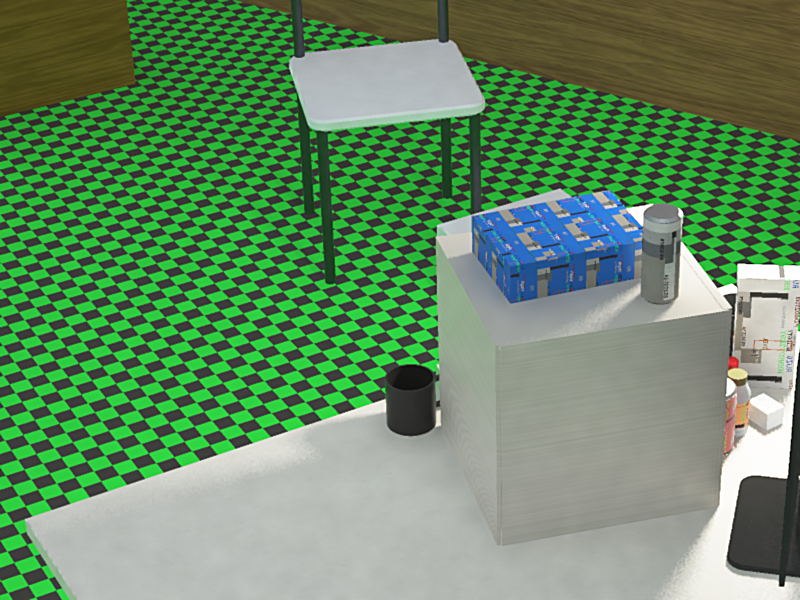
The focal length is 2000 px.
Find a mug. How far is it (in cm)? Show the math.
Position in the image: (411, 399)
Endpoints: (412, 364), (412, 435)
Size in pixels = 435 - 364 = 71 px
Physical size ≈ 11.3 cm
Depth = focal length · physical size / size in pixels = 2000 · 11.3 / 71 = 318.3 cm
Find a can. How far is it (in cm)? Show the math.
Position in the image: (661, 253)
Endpoints: (658, 304), (663, 203)
Size in pixels = √((663 - 658)² + (304 - 203)²) = 101 px
Physical size ≈ 14.1 cm
Depth = focal length · physical size / size in pixels = 2000 · 14.1 / 101 = 279.2 cm
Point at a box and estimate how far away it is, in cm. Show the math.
Position in the image: (558, 246)
Endpoints: (479, 261), (641, 231)
Size in pixels = √((641 - 479)² + (261 - 231)²) = 165 px
Physical size ≈ 23.3 cm
Depth = focal length · physical size / size in pixels = 2000 · 23.3 / 165 = 282.4 cm
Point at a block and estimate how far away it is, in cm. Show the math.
Position in the image: (766, 412)
Endpoints: (750, 402), (781, 422)
Size in pixels = √((781 - 750)² + (422 - 402)²) = 37 px
Physical size ≈ 5.7 cm
Depth = focal length · physical size / size in pixels = 2000 · 5.7 / 37 = 308.1 cm
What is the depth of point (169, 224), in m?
5.359
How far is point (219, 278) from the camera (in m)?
5.103
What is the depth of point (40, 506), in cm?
429.3
